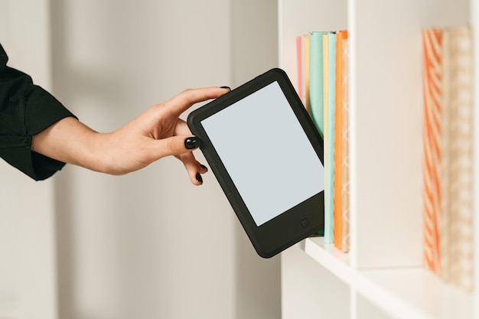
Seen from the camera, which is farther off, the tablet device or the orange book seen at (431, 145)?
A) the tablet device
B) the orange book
A
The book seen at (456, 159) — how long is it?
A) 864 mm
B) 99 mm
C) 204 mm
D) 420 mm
C
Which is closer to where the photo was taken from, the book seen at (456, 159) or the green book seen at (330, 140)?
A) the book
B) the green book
A
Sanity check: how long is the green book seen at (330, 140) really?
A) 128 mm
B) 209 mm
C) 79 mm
B
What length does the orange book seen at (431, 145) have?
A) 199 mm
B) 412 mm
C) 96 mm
A
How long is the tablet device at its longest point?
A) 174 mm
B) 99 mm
A
